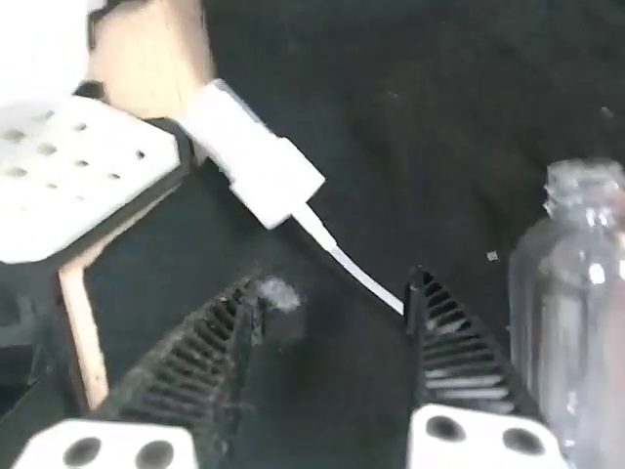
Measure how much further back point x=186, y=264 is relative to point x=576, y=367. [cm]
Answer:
2.3 centimetres
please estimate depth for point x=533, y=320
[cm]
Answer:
14.2 centimetres
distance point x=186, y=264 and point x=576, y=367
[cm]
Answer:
12.8 centimetres
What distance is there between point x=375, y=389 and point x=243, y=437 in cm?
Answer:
5.3 centimetres
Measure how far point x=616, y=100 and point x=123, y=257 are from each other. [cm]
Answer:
17.7 centimetres
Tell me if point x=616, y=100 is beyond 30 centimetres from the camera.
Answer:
no
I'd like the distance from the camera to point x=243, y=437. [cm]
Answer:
16.8 centimetres
